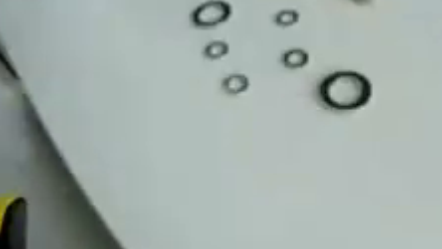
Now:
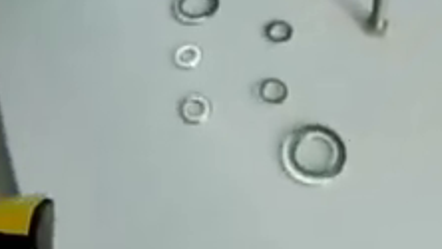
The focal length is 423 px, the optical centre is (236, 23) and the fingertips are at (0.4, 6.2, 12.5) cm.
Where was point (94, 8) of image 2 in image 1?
[120, 35]
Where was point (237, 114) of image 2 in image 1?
[270, 80]
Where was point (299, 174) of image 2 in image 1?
[334, 108]
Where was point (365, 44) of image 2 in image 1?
[360, 12]
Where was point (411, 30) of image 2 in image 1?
out of view
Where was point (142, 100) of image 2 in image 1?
[185, 89]
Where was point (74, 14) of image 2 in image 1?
[102, 43]
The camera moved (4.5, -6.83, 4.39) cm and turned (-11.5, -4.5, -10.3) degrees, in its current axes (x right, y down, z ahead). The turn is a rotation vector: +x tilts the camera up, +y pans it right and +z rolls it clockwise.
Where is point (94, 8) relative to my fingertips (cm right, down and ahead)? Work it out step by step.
Match in image 1: (120, 35)
Lens distortion: small
Without the rotation = (120, 35) rotated by (11.5, 4.5, 10.3) degrees = (160, -68)
Parallax in y = -68 - 8 = -76 px
Pixels from centre = -68 - 23 = -91 px
Depth = (focal length * move down - pixels from centre * move ahead) / parallax = (423 * (-6.83) - (-91) * 4.39) / (-76) = (-2889.09 - (-399.49)) / (-76) = -2489.6 / (-76) = 32.8 cm
Right of the camera ~ -11.5 cm
Down from the camera ~ -1.2 cm
From the fingertips = (right, down, depth) - fingertips = (-11.5, -1.2, 32.8) - (0.4, 6.2, 12.5) = (-11.9, -7.4, 20.3) cm
Is that point where the fingertips would close? no
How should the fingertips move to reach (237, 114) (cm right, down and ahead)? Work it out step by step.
Match in image 1: (270, 80)
Lens distortion: small
Without the rotation = (270, 80) rotated by (11.5, 4.5, 10.3) degrees = (300, 3)
Parallax in y = 3 - 114 = -111 px
Pixels from centre = 3 - 23 = -20 px
Depth = (focal length * move down - pixels from centre * move ahead) / parallax = (423 * (-6.83) - (-20) * 4.39) / (-111) = (-2889.09 - (-87.8)) / (-111) = -2801.29 / (-111) = 25.2 cm
Right of the camera = (x - centre x) * depth / focal length = (237 - 236) * 25.2 / 423 = 0.1 cm
Down from the camera = (y - centre y) * depth / focal length = (114 - 23) * 25.2 / 423 = 5.4 cm
From the fingertips = (right, down, depth) - fingertips = (0.1, 5.4, 25.2) - (0.4, 6.2, 12.5) = (-0.3, -0.8, 12.7) cm
Is that point where the fingertips would close? no
